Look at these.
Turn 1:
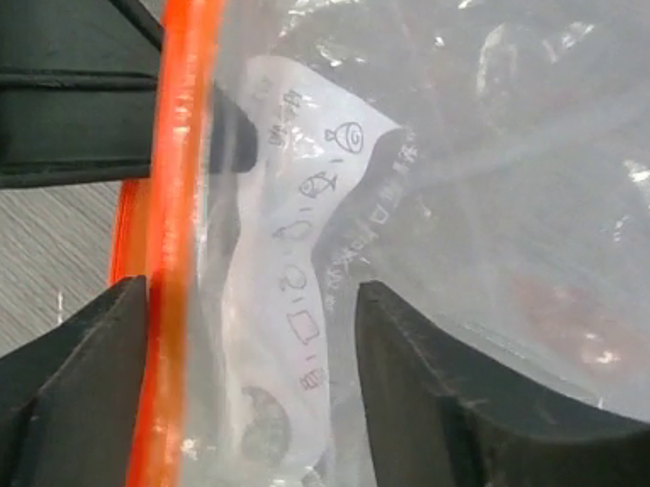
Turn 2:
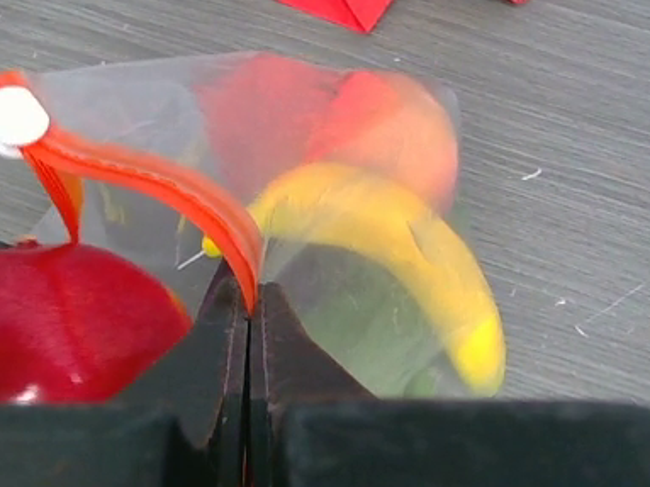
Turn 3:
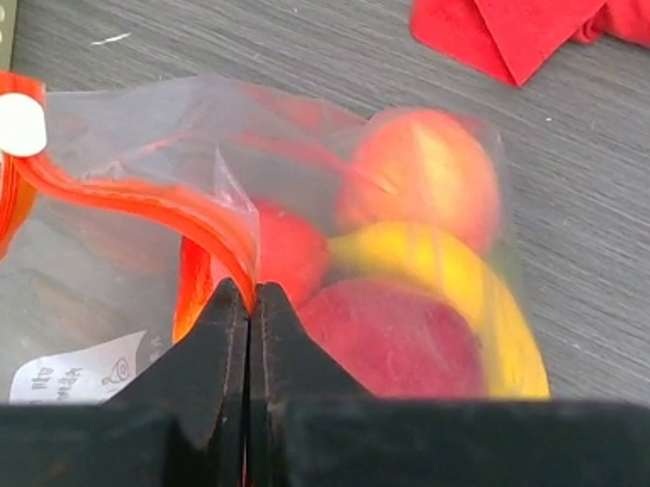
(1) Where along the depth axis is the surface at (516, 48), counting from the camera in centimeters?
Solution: It's 35.6 centimeters away.
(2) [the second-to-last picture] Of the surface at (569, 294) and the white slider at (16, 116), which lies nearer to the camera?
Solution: The white slider at (16, 116) is closer to the camera.
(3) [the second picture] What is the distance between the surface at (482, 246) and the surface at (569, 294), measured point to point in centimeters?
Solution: It's about 5.2 centimeters.
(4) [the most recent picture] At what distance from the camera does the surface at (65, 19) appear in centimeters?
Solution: The camera is 39.3 centimeters from the surface at (65, 19).
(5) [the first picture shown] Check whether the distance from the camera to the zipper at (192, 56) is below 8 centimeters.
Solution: no
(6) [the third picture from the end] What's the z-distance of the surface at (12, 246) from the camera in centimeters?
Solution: Somewhere near 32.5 centimeters.
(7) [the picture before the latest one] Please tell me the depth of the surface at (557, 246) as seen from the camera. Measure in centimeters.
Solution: It's about 38.1 centimeters away.
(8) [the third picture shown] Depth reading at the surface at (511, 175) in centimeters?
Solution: It's about 36.2 centimeters away.
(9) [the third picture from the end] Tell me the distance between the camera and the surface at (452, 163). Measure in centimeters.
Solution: Somewhere near 30.3 centimeters.
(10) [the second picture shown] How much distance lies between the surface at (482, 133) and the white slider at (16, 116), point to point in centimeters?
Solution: That's roughly 29.6 centimeters.
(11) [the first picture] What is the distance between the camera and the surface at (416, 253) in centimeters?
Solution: Its depth is about 29.7 centimeters.
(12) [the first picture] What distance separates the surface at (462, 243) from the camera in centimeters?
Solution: Around 29.6 centimeters.
